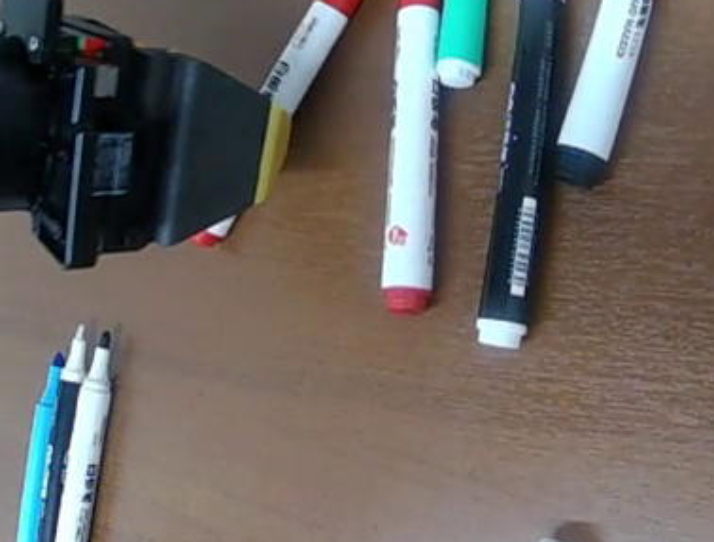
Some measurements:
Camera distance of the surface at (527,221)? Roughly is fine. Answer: Approximately 0.23 m.
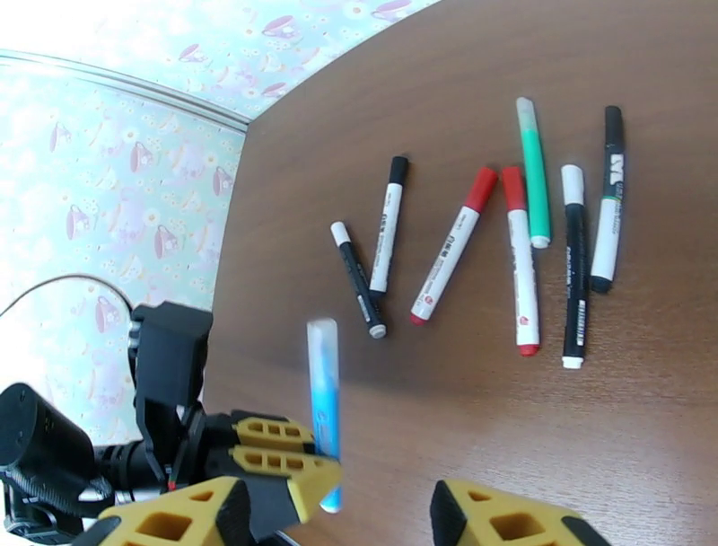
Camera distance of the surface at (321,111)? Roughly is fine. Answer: Approximately 0.52 m.
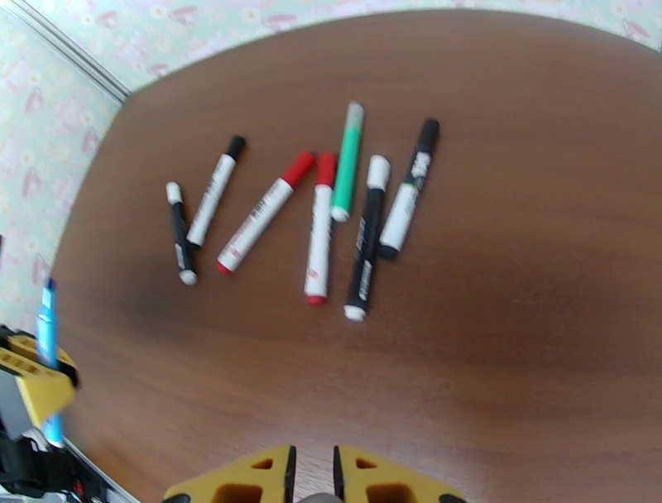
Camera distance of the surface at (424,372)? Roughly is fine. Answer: Approximately 0.24 m.
